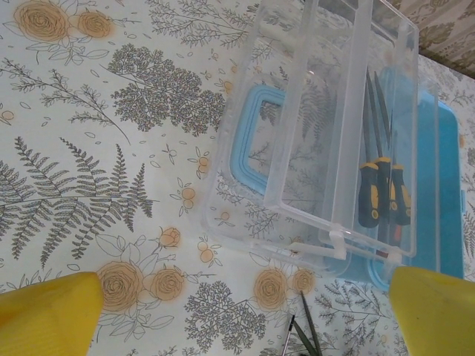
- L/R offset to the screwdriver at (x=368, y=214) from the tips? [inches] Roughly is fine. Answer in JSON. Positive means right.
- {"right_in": 5}
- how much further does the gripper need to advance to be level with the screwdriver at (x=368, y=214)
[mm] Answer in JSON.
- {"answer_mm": 157}
